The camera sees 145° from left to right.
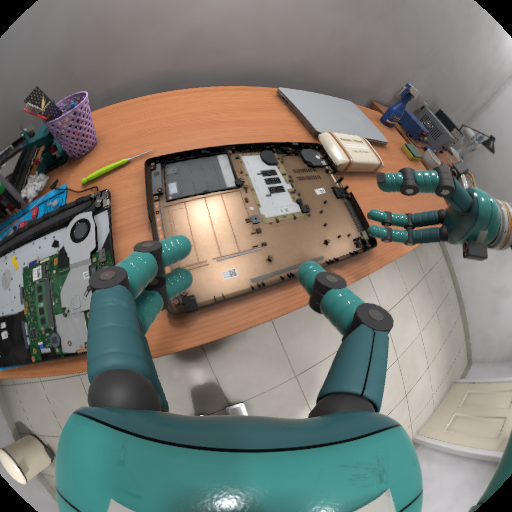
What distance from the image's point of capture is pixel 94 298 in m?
0.054

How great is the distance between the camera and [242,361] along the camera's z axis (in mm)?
895

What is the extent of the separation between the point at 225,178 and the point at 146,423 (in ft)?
1.051

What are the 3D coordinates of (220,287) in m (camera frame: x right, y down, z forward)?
(-0.045, 0.040, 0.250)

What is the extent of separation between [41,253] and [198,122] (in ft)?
1.253

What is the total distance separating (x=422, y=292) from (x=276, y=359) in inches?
55.75

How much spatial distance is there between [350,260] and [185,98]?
51.8 cm

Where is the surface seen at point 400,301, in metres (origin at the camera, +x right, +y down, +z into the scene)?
(1.088, 0.343, 1.231)

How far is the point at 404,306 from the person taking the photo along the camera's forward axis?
4.027ft

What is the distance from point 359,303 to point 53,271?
0.355 meters

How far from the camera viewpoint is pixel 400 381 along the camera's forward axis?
102.1 centimetres

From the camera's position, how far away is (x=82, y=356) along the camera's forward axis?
175mm

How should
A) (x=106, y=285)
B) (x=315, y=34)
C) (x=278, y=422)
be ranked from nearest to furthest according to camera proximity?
(x=278, y=422)
(x=106, y=285)
(x=315, y=34)

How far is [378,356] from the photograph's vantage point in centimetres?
5.6

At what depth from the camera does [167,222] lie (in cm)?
26.1

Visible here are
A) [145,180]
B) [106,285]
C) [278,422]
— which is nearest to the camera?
[278,422]

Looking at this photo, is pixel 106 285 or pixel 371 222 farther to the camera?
pixel 371 222

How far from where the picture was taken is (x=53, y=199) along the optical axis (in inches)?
8.70

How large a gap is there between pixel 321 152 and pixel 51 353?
59.5 cm

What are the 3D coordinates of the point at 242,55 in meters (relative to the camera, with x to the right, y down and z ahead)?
(-0.042, -0.627, 0.411)

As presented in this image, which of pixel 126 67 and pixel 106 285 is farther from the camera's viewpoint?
pixel 126 67

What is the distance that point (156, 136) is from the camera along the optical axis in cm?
31.2

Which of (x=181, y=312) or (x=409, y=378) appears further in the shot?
(x=409, y=378)
